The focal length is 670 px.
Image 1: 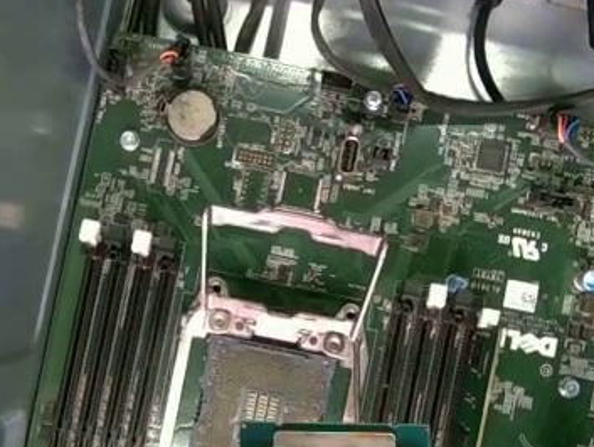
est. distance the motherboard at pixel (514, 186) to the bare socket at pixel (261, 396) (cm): 13.4
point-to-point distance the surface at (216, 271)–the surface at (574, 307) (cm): 14.7
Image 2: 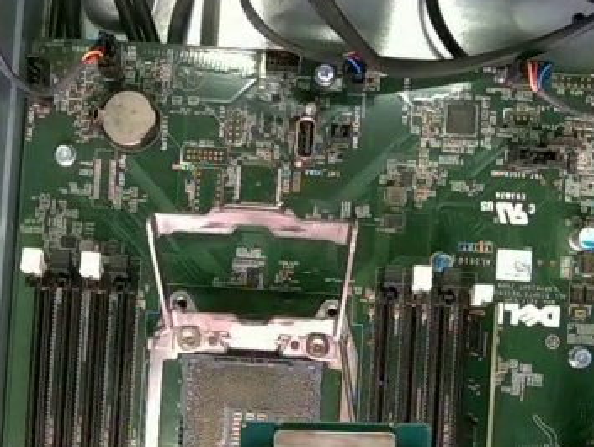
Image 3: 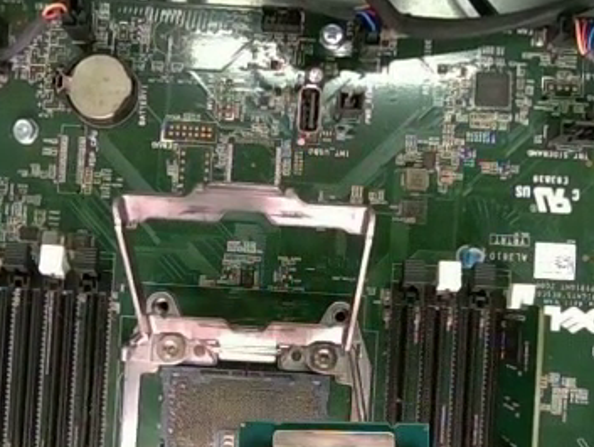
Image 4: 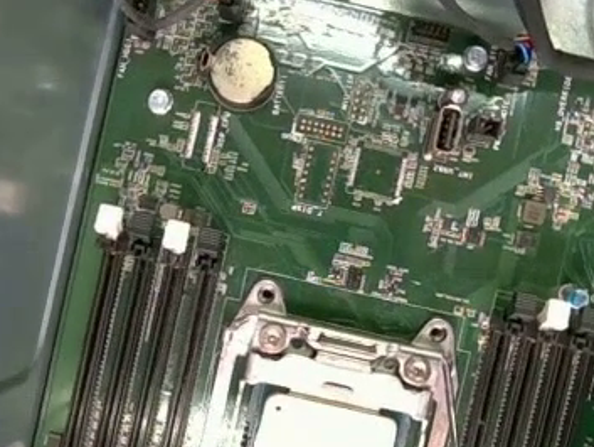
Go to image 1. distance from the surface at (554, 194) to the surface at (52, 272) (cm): 20.5
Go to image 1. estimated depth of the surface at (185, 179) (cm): 27.4
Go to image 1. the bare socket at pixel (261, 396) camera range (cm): 26.3
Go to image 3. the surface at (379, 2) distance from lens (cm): 18.9
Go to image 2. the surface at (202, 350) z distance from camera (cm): 23.8
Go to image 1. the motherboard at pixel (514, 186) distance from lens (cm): 27.4
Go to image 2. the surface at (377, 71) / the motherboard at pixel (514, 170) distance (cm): 6.3
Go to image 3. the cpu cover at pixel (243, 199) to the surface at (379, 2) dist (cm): 6.9
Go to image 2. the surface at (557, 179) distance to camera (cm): 25.0
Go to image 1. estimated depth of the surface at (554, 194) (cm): 27.2
